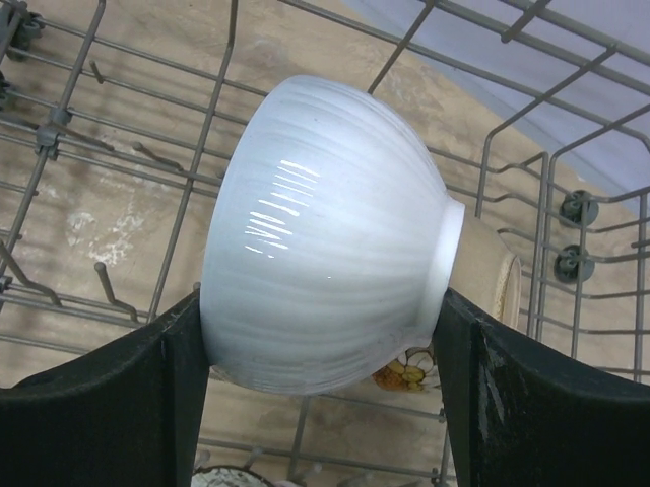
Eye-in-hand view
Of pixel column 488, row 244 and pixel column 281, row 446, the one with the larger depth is pixel column 281, row 446.
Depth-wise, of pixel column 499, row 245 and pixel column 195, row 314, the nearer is pixel column 195, row 314.
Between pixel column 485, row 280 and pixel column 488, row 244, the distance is 0.9 inches.
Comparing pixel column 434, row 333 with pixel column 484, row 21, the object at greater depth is pixel column 484, row 21.
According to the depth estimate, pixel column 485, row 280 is 9.0 inches from the camera.
